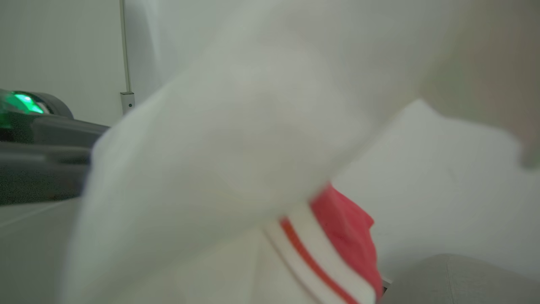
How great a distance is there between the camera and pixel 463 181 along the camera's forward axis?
1.399ft

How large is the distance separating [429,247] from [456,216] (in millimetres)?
107

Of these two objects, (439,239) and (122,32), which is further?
(122,32)

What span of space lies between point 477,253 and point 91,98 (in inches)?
46.68

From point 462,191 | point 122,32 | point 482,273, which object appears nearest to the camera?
point 482,273

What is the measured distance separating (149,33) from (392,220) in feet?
3.582

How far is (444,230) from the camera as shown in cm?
47.4

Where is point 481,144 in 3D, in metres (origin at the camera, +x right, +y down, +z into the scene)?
(0.431, -0.049, 0.390)

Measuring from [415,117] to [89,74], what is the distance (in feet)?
3.114

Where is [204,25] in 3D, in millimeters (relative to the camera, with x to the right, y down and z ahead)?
(-210, -469, 656)

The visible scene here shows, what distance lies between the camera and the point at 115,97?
0.722m

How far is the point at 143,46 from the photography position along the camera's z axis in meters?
0.847

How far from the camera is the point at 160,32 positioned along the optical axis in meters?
0.770

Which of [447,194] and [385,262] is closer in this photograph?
[447,194]

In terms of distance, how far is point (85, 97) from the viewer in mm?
644

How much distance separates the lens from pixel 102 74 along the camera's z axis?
669 mm

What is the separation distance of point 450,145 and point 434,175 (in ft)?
0.240

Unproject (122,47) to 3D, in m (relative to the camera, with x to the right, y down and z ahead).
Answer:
(-0.521, -0.435, 0.708)

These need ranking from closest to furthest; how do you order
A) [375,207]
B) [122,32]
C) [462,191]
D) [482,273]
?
[482,273] < [462,191] < [375,207] < [122,32]

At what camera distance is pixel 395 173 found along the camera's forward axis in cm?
49.7

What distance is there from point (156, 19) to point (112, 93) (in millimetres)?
332

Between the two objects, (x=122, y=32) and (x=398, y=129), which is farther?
(x=122, y=32)

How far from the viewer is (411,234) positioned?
0.519m
